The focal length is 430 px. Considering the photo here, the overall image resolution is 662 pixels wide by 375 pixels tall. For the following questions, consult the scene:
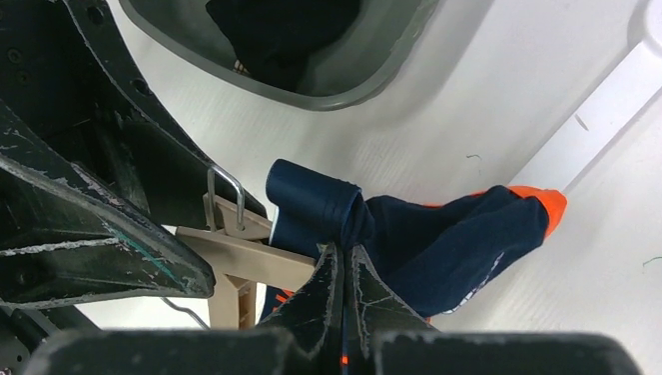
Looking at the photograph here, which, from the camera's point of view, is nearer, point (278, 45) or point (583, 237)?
point (583, 237)

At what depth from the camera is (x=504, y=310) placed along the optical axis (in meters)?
0.298

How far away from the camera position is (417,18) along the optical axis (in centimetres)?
27.1

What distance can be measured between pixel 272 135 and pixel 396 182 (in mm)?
113

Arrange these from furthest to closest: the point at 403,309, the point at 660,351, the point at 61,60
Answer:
the point at 660,351
the point at 61,60
the point at 403,309

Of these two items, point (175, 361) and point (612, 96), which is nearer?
point (175, 361)

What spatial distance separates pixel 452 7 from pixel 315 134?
0.143 metres

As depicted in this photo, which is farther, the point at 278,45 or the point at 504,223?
the point at 278,45

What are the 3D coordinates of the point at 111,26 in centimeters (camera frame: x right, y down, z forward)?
(-9.3, -6.8, 18.9)

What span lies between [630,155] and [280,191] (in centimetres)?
25.0

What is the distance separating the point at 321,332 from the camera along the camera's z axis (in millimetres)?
74

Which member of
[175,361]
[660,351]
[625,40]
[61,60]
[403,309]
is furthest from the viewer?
[625,40]

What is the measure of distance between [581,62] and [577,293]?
0.160 m

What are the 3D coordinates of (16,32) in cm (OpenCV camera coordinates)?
(-11.5, -5.7, 16.5)

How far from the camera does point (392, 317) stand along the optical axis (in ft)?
0.271

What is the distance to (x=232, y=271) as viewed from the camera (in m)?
0.178

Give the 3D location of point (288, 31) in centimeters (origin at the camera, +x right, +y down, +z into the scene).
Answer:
(-3.2, -11.7, 33.0)

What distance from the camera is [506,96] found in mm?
309

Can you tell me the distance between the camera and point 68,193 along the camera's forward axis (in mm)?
141

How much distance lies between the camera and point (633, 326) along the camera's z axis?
272 millimetres

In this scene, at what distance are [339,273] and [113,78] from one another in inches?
5.15

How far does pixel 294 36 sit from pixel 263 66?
0.033 m

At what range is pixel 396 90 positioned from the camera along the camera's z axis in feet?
1.101
